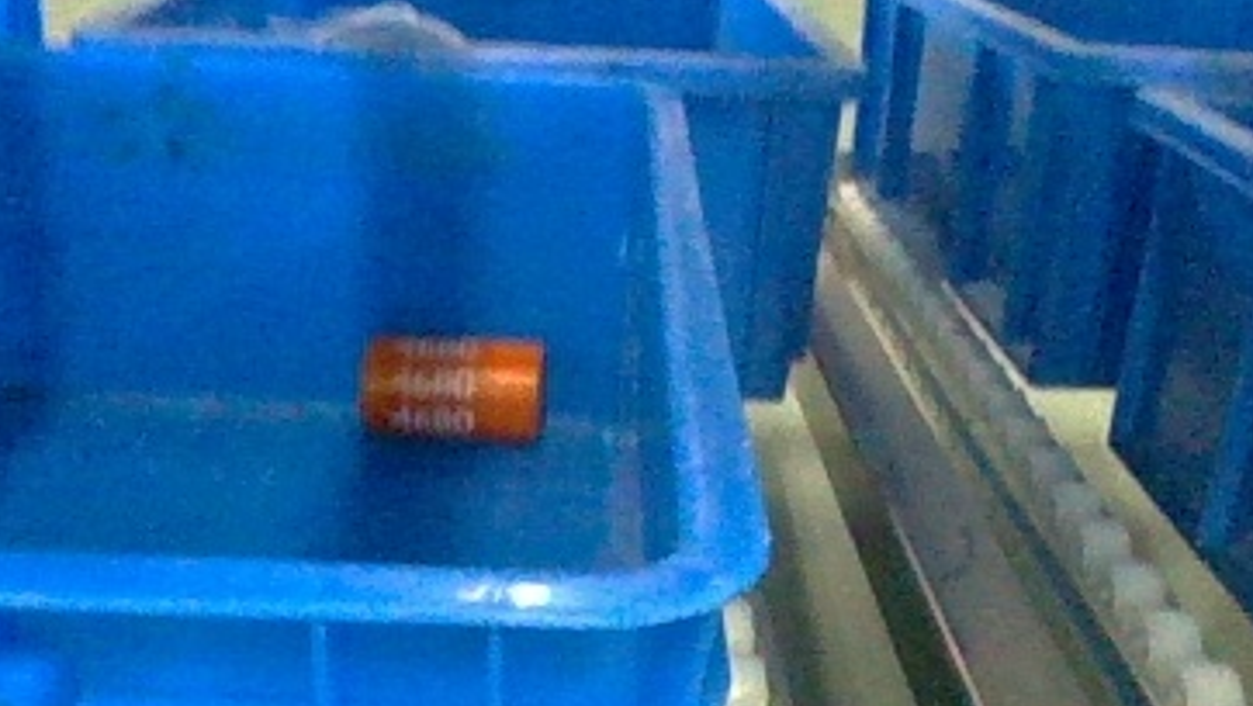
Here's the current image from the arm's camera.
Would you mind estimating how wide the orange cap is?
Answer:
4.4 centimeters
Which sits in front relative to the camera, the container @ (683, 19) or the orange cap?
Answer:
The orange cap
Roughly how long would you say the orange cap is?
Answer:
7.8 centimeters
